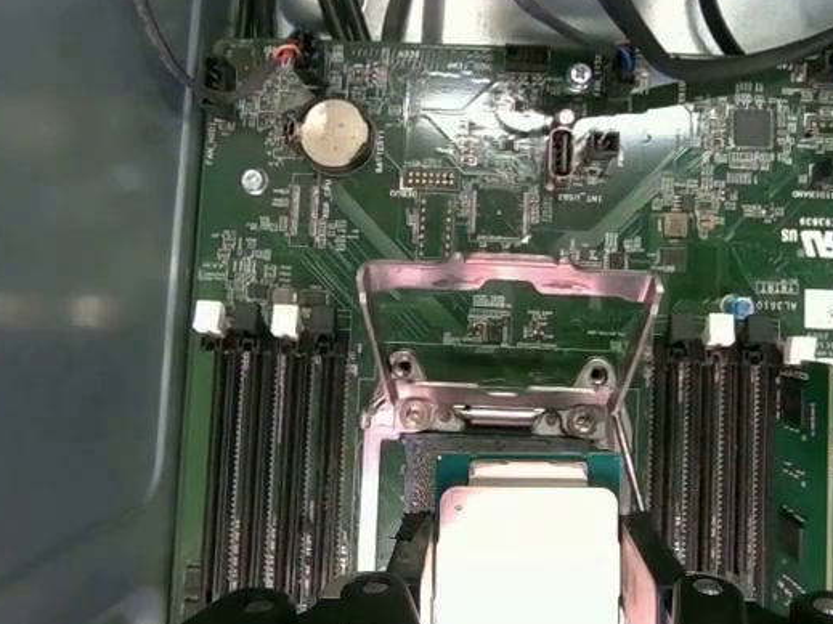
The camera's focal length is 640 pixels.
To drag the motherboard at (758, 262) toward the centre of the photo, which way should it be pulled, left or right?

Left

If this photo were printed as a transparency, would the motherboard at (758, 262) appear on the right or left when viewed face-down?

Left

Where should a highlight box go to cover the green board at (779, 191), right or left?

Right

